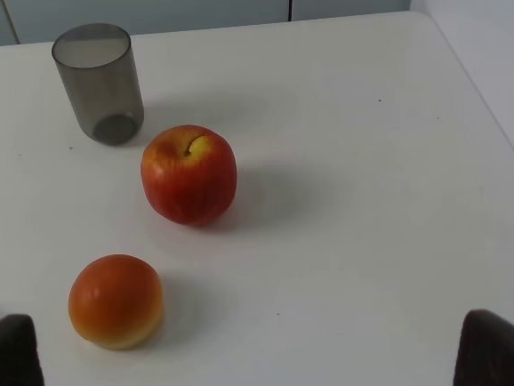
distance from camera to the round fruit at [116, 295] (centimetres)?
35.8

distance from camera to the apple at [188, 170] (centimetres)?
40.5

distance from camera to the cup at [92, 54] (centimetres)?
49.9

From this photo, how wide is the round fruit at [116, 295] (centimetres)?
6.3

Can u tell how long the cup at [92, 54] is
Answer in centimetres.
11.1

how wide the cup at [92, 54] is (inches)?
2.5

